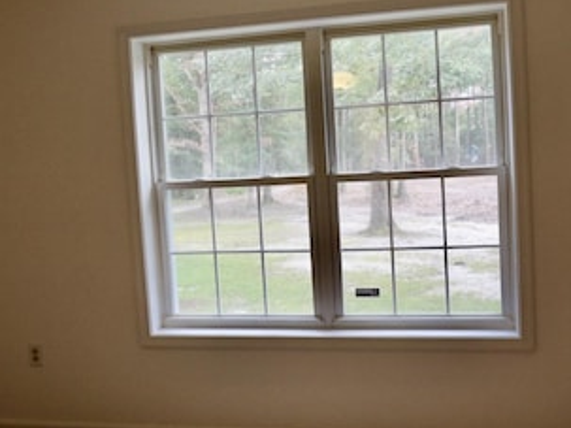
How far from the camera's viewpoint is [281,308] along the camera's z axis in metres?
2.35

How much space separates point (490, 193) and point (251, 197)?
116 centimetres

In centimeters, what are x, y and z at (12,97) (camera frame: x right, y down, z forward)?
(-135, -61, 248)

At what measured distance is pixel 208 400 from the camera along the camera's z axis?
2398mm

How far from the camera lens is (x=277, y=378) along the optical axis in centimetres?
228

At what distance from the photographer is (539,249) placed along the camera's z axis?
72.9 inches

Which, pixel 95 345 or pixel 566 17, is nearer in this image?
pixel 566 17

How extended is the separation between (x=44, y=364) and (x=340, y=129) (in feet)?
6.37

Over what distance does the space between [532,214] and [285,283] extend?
121 centimetres

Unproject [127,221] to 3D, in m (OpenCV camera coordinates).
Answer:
(-0.75, 0.02, 2.40)

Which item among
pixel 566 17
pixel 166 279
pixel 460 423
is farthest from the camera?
pixel 166 279

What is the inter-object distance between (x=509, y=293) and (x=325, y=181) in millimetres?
998

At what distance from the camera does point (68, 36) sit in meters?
2.36

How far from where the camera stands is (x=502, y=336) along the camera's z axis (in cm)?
194

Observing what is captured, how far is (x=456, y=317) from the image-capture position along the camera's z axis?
6.82ft

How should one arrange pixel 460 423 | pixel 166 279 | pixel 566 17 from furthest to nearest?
pixel 166 279 → pixel 460 423 → pixel 566 17

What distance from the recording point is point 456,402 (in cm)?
204

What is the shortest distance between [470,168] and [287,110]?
918 millimetres

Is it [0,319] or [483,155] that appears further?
[0,319]

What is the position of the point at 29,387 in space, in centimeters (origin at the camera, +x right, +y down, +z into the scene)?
(-129, 87, 267)

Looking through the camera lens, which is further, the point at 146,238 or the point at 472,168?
the point at 146,238

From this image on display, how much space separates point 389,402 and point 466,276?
2.23 ft

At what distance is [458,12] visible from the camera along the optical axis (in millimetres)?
1876
